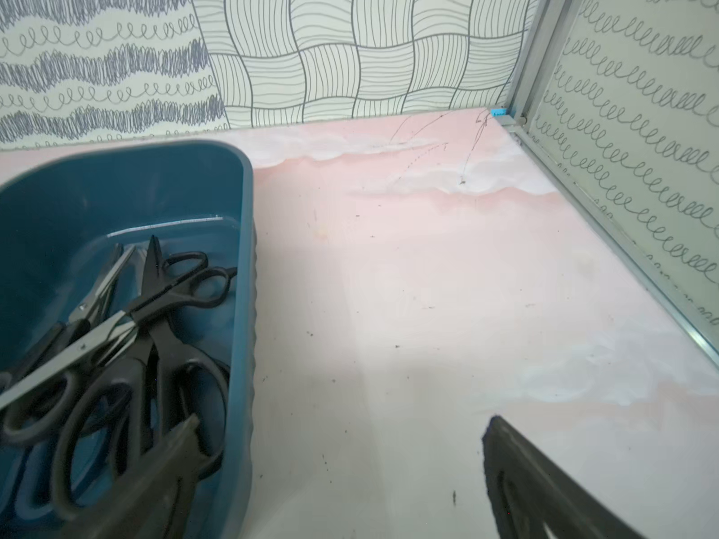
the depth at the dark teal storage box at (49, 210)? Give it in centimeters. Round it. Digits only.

20

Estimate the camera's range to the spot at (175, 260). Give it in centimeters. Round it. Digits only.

22

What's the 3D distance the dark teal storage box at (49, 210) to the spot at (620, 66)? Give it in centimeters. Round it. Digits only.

50

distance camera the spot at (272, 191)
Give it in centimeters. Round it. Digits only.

29

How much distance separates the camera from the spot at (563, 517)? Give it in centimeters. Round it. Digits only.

7

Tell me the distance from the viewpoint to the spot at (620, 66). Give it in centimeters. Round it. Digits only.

30

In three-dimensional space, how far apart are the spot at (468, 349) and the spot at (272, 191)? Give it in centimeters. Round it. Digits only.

21

